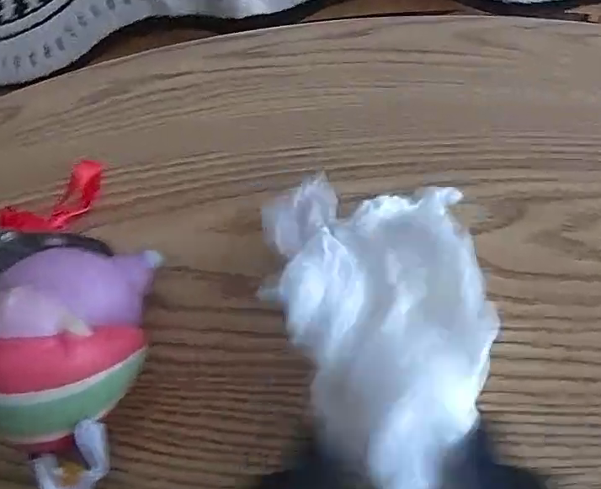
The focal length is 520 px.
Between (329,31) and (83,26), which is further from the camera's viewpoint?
(83,26)

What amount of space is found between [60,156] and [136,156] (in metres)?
0.061

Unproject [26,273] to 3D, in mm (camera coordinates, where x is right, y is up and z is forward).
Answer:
(-78, -6, 131)

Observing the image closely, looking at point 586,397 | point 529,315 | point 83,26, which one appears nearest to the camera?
point 586,397

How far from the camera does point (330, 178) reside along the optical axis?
0.207m

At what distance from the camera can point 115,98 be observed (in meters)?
0.307

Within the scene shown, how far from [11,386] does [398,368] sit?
9.5cm

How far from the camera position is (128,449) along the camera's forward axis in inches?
5.54

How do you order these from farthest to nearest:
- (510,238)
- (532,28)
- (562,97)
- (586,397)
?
1. (532,28)
2. (562,97)
3. (510,238)
4. (586,397)

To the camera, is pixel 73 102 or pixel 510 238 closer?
pixel 510 238

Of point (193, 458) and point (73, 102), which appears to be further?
point (73, 102)

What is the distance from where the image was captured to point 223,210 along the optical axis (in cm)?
20.6

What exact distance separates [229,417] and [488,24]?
0.918 ft

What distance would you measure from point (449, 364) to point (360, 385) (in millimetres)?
21

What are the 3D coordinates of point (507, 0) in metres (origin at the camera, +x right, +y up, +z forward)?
(0.305, 0.398, 0.709)

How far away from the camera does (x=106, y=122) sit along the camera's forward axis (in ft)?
0.941

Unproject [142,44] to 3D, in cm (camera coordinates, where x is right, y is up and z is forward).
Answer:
(-28.2, 34.6, 82.1)

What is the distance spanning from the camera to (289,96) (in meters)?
0.261

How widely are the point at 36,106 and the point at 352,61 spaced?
23.0cm

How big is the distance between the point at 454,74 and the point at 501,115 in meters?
0.046

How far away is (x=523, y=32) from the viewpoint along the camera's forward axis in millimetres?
283

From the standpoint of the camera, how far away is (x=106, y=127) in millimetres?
283

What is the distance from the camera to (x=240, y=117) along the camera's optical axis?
255 mm
